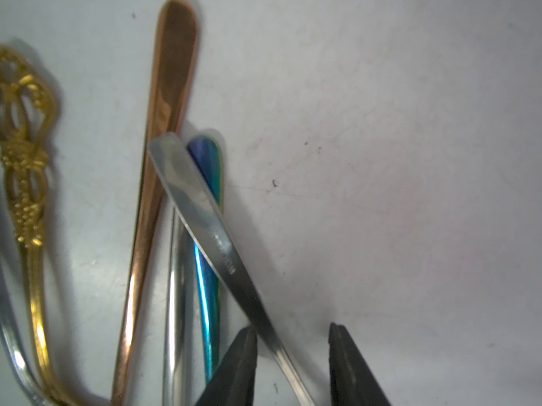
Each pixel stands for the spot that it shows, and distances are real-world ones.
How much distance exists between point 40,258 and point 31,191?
0.83 inches

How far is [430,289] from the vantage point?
0.311ft

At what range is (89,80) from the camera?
0.254ft

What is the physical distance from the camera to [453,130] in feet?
0.27

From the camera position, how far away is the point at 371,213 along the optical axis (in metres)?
0.09

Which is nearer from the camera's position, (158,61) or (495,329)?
(158,61)

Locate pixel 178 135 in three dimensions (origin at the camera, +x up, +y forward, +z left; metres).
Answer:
(0.020, 0.081, 0.029)

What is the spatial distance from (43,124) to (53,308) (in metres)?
0.06

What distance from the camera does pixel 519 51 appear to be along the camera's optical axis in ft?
0.25

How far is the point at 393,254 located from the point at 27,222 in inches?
4.87

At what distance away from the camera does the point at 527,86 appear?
7.9 cm

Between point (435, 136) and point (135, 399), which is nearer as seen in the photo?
point (435, 136)

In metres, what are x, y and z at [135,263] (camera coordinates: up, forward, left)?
(-0.019, 0.089, 0.046)

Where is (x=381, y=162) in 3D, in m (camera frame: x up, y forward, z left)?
(0.013, 0.084, -0.039)

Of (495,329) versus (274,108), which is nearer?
(274,108)

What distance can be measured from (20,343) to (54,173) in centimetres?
5.9

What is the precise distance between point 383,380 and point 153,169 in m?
0.12

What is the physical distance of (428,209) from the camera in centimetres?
8.8

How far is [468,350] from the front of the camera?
0.333 ft

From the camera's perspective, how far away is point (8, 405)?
10.1 cm

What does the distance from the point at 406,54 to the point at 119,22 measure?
3.45 inches
